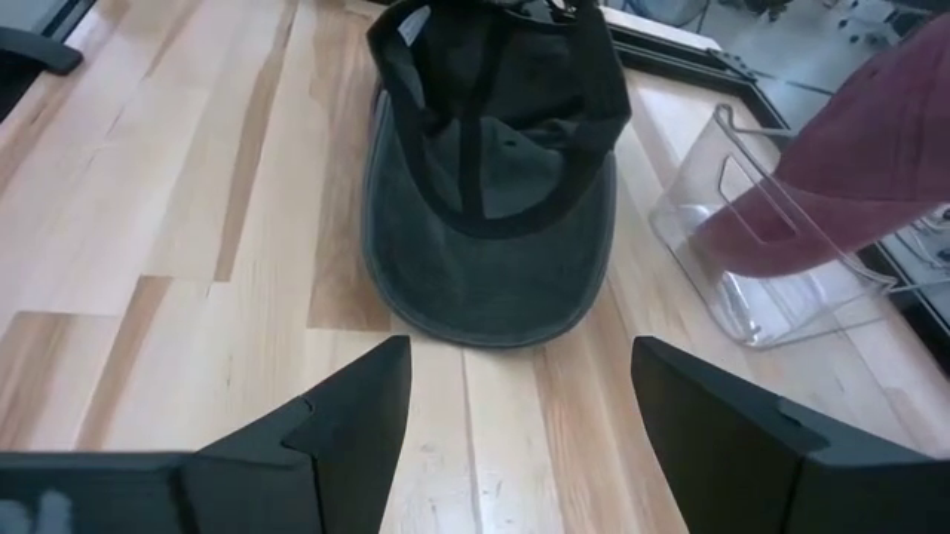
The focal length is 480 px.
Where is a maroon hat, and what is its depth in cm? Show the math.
Position in the image: (863, 171)
Edges: (812, 119), (912, 220)
Apparent size = √((912 - 812)² + (220 - 119)²) = 142 px
True size ≈ 8.3 cm
Distance from the camera = focal length × true size / apparent size = 480 × 8.3 / 142 = 28.1 cm
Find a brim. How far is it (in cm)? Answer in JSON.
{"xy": [496, 294], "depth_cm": 30.0}
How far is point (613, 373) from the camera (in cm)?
31.1
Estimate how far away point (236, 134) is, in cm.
33.7
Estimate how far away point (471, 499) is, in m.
0.24
